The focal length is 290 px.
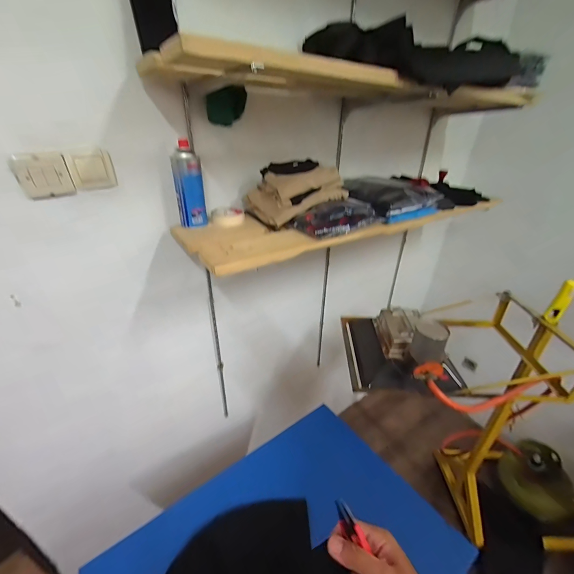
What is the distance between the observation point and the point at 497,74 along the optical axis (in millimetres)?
813

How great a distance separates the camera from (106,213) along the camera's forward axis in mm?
663

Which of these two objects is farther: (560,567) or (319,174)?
(560,567)

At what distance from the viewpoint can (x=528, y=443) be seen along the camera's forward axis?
1.290 metres

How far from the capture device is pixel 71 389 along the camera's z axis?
0.883 metres

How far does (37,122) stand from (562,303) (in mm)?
1357

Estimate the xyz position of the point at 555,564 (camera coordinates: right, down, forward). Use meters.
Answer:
(1.135, 1.176, 1.219)

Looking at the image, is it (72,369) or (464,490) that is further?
(464,490)

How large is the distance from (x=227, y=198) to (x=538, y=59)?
97.2 centimetres

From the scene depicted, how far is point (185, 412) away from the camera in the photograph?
3.821ft

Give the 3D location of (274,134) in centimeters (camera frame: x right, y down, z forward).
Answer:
(-3.4, -40.6, 76.8)

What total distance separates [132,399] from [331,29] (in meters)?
1.206

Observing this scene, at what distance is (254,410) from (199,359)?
0.422 meters

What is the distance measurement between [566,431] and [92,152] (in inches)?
83.48

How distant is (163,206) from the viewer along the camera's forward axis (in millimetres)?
723

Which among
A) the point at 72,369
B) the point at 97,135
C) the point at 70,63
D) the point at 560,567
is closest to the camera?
the point at 70,63

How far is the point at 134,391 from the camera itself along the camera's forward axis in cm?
102.6

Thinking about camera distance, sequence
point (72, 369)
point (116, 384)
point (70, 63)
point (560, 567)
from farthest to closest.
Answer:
point (560, 567), point (116, 384), point (72, 369), point (70, 63)

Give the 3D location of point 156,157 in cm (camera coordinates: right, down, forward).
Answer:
(-30.3, -30.1, 67.1)

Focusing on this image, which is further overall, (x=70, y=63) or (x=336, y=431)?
(x=336, y=431)

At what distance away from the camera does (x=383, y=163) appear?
127.6cm

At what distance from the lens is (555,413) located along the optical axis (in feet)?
4.410

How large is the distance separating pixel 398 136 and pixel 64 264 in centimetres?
123.0
